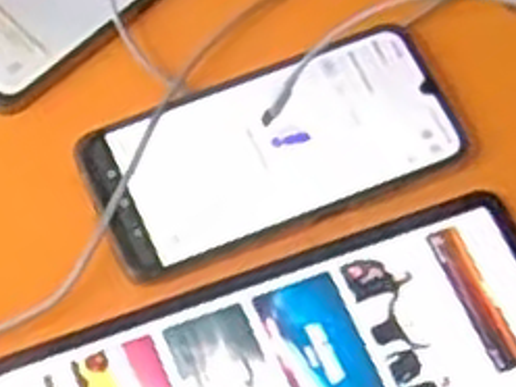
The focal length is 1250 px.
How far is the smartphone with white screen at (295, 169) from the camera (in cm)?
57.8
